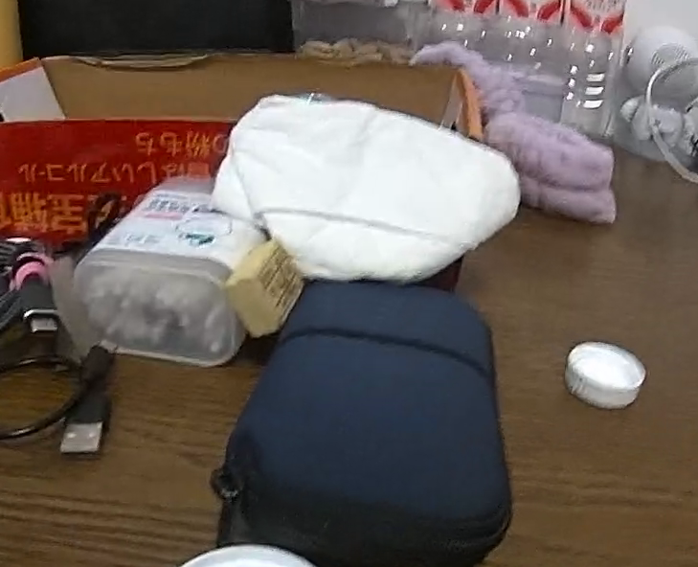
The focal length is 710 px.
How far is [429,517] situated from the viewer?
0.497 feet

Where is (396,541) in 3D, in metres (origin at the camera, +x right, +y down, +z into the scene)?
(0.011, 0.057, 0.152)

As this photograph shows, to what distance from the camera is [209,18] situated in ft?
1.95

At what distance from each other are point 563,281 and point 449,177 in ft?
0.35

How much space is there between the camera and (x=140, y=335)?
0.826 ft

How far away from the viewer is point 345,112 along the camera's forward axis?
287mm

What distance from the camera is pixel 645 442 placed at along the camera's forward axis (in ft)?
0.77

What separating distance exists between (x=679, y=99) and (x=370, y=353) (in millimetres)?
574

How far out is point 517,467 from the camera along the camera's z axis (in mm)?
216

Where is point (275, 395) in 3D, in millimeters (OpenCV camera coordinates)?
(-19, 29, 181)

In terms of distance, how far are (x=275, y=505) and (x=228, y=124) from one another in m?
0.19

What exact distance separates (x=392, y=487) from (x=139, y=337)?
132mm

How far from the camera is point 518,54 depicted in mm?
647

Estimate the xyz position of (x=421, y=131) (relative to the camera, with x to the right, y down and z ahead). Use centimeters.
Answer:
(3.0, -6.2, 28.5)

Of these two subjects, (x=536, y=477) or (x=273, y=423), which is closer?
(x=273, y=423)

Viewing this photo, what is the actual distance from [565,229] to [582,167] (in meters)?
0.04

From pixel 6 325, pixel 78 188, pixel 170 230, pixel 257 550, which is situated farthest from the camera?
pixel 78 188

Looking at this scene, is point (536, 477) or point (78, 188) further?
point (78, 188)

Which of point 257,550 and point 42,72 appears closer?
point 257,550

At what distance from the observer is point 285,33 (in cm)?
60.5

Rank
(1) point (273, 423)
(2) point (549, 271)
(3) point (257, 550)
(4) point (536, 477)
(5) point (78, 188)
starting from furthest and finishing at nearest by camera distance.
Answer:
(2) point (549, 271) > (5) point (78, 188) > (4) point (536, 477) > (1) point (273, 423) > (3) point (257, 550)

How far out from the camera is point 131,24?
0.60m

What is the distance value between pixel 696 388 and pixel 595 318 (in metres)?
0.06
